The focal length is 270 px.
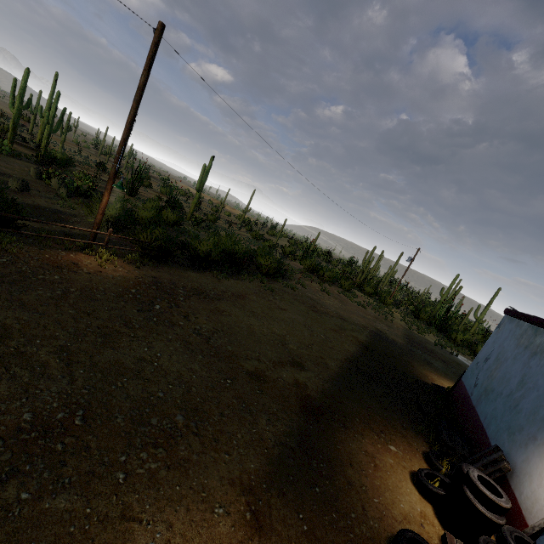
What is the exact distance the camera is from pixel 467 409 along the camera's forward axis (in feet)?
30.6

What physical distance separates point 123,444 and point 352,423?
197 inches

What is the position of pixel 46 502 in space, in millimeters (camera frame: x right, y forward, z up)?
(-2364, 2850, -2418)

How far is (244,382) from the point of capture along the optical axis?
6180 millimetres

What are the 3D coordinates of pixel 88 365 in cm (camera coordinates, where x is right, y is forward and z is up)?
(-316, 469, -162)

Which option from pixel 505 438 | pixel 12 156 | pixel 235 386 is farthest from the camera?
pixel 12 156

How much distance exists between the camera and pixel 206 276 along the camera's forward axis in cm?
1288

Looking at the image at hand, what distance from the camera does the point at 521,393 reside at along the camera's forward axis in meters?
6.91

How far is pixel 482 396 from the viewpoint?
28.9 feet

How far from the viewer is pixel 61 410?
3746 millimetres

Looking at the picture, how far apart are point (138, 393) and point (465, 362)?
2685cm

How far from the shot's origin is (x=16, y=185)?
13.3 metres

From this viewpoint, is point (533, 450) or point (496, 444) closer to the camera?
point (533, 450)

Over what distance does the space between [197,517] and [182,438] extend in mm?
1054

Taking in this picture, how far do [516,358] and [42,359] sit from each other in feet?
38.4

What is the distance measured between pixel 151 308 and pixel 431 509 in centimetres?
760

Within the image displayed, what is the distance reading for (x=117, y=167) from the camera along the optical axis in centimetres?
906

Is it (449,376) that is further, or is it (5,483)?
(449,376)

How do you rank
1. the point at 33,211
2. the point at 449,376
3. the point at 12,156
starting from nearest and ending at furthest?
the point at 33,211 < the point at 449,376 < the point at 12,156

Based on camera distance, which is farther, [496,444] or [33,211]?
[33,211]

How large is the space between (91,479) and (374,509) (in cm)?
432

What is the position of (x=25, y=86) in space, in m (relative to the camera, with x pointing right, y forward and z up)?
(-20.96, 23.09, 15.77)

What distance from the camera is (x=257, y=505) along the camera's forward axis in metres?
3.78
